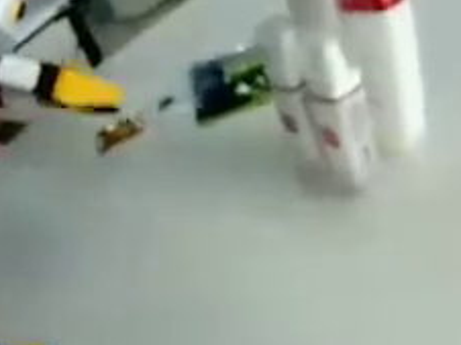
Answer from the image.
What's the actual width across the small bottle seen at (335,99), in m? 0.036
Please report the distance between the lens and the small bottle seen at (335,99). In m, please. 0.249
